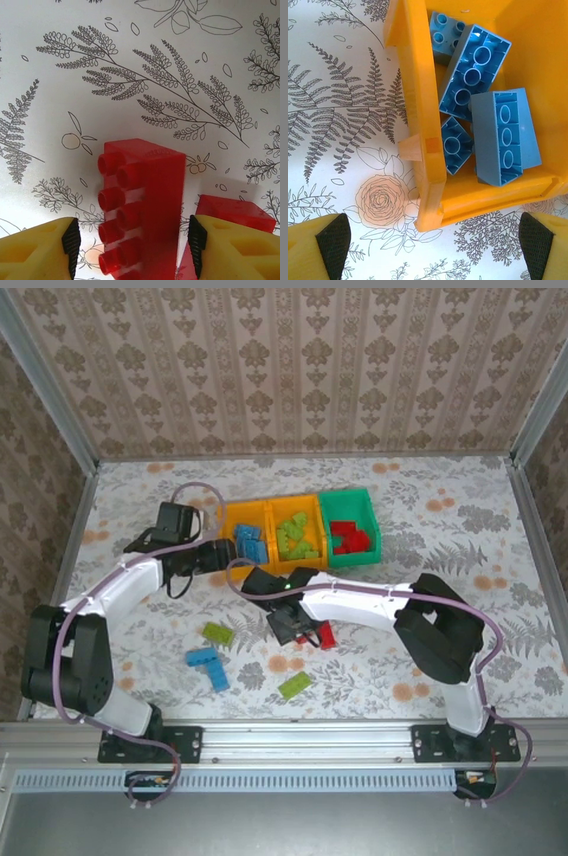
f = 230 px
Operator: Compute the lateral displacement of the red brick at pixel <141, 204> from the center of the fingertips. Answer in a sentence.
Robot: It comes to 0.1 inches right.
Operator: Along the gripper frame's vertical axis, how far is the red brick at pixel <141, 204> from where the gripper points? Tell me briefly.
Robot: A correction of 0.6 inches up.
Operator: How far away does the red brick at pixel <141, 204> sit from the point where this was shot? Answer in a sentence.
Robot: I'd estimate 3.2 inches.
